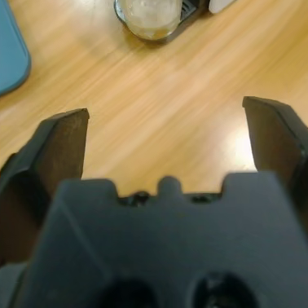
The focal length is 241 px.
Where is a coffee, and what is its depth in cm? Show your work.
Location: (151, 12)
Edges: (126, 10), (180, 10)
Size in pixels = 180 − 126 = 54 px
Actual size ≈ 5.7 cm
Distance from the camera = focal length × actual size / size in pixels = 241 × 5.7 / 54 = 25.4 cm
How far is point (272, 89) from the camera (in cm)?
28.3
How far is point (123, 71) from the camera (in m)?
0.290
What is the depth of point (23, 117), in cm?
27.5
